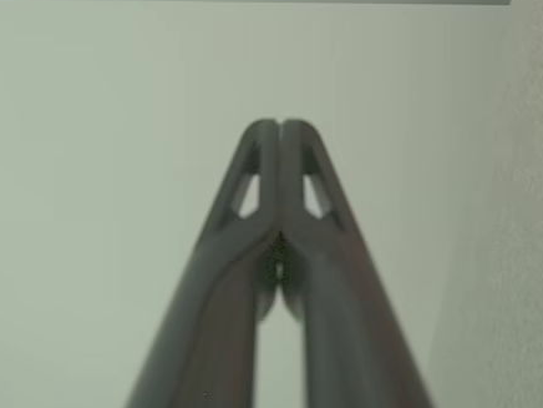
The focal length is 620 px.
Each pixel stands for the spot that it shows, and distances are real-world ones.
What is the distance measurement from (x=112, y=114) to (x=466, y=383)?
0.57 meters

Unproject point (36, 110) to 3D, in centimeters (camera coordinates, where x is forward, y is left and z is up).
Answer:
(83.8, 32.0, 12.8)

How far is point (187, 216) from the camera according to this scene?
0.97 meters

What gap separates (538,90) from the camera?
33.6 centimetres

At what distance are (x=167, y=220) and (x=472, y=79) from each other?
502mm

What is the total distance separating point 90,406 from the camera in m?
1.34

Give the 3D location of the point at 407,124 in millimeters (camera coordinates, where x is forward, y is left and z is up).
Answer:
(839, -189, 110)

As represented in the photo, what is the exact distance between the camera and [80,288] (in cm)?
109.7

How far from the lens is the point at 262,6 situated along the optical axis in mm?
722

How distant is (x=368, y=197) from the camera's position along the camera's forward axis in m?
0.93

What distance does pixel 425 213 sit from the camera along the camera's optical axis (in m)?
0.96

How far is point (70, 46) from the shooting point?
0.77 meters

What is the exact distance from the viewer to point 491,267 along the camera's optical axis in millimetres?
421

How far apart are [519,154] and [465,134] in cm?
49.7

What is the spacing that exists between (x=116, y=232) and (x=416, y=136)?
0.49 meters

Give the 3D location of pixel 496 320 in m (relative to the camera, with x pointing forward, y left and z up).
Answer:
(0.410, -0.146, -0.074)
